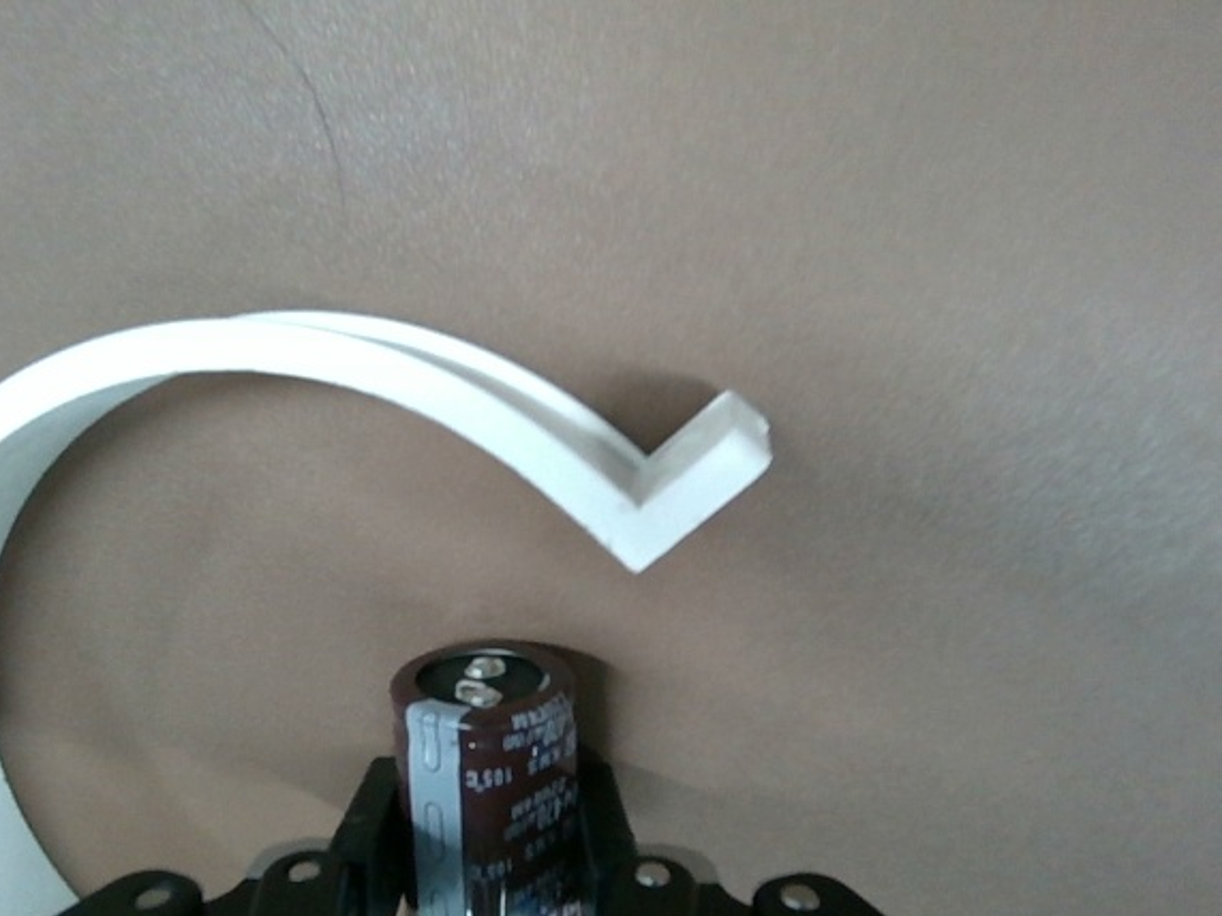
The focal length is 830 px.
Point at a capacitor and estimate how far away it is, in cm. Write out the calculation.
Position in the image: (482, 707)
Edge pixels: (414, 837), (577, 831)
Size in pixels = √((577 - 414)² + (837 - 831)²) = 163 px
Actual size ≈ 2.7 cm
Distance from the camera = focal length · actual size / size in pixels = 830 · 2.7 / 163 = 13.7 cm
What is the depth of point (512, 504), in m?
0.145
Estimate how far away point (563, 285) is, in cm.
13.4
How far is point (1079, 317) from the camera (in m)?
0.127
